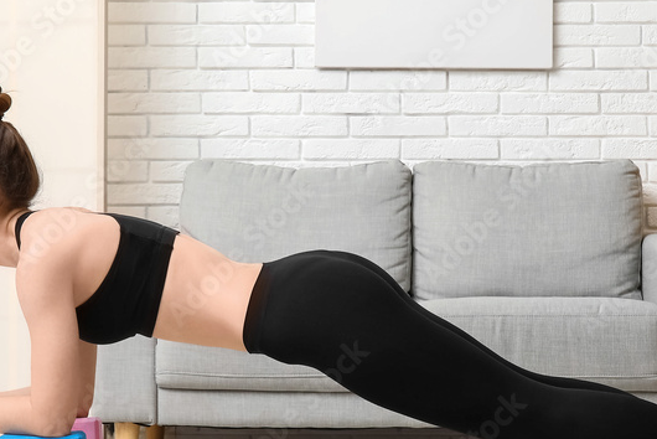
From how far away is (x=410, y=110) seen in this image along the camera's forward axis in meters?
3.31

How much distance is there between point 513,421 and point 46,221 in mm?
892

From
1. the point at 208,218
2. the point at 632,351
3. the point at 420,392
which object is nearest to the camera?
the point at 420,392

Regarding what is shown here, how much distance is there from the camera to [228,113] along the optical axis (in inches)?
131

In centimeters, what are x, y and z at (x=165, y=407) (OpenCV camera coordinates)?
(-43, 50, 265)

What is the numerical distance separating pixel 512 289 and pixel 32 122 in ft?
5.01

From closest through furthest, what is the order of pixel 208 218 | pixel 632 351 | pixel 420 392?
pixel 420 392, pixel 632 351, pixel 208 218

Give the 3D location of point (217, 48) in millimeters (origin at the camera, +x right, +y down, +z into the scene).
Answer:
(-366, -563, 3334)

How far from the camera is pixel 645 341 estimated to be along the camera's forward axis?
2.57 metres

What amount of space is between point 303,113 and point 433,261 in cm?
69

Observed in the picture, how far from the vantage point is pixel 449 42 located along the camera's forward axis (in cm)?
329

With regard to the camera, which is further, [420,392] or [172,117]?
[172,117]

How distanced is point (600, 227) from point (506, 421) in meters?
1.39

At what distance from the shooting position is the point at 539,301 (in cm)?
267

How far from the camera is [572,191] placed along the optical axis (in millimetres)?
3022

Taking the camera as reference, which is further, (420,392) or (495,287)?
(495,287)

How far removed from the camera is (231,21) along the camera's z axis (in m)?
3.34

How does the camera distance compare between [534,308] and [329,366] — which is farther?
[534,308]

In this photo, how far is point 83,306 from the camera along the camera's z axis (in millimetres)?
1800

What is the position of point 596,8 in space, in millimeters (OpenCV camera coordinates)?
(888, -698, 3303)

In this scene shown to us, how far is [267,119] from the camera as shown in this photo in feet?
10.9

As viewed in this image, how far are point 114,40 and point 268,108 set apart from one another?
1.82 ft

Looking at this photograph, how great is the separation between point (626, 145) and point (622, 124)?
0.07 m
